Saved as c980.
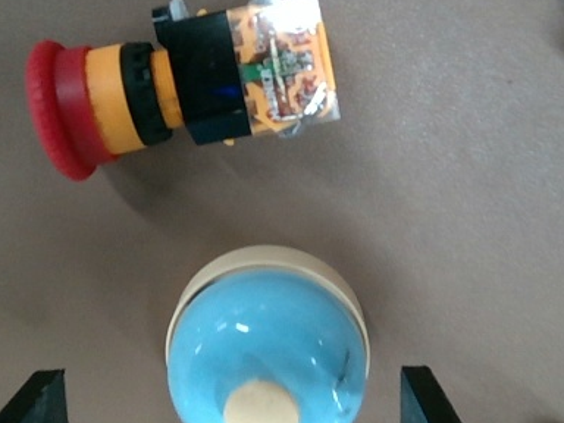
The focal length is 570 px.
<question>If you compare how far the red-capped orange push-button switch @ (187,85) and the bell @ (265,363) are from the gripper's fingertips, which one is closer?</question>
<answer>the bell</answer>
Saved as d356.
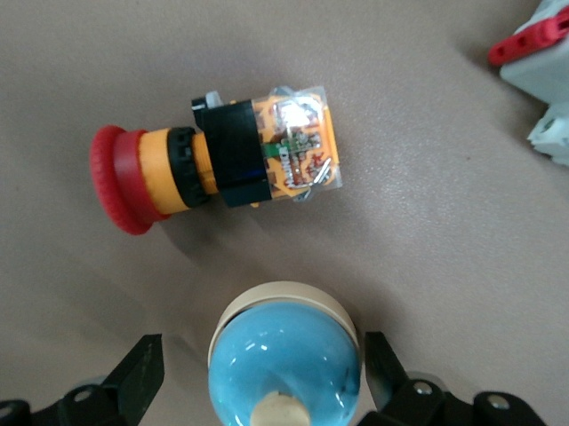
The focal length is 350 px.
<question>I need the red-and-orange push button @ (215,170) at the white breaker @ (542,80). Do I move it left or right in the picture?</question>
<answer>right</answer>
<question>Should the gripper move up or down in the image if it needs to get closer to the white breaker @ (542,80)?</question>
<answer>up</answer>
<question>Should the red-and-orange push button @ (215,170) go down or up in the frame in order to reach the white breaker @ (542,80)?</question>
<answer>up</answer>
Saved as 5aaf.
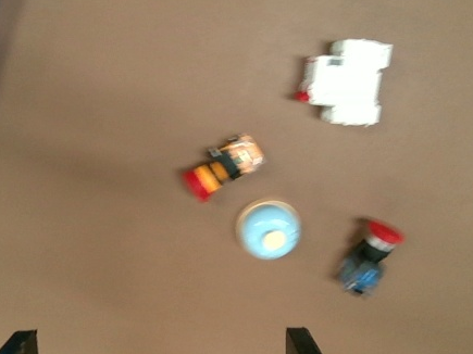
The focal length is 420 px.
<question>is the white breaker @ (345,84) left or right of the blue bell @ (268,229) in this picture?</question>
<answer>right</answer>
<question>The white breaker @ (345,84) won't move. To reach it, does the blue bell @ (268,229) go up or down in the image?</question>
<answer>up</answer>
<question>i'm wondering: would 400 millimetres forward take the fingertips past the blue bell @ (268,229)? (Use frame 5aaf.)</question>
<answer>yep</answer>
